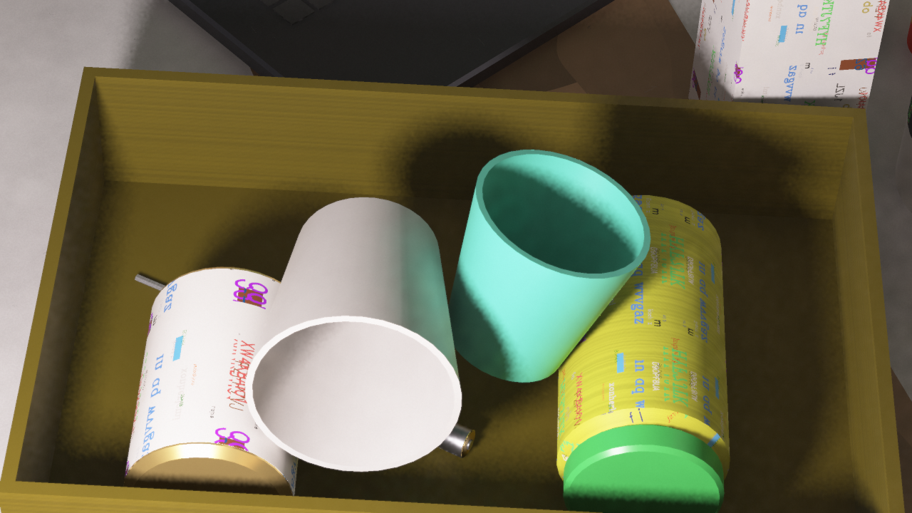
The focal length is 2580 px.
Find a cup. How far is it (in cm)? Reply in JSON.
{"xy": [527, 295], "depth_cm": 110.3}
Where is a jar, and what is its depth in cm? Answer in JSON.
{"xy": [652, 381], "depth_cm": 112.6}
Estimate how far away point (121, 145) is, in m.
1.285
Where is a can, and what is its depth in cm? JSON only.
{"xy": [205, 390], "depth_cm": 111.7}
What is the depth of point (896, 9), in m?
1.419
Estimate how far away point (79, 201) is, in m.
1.221
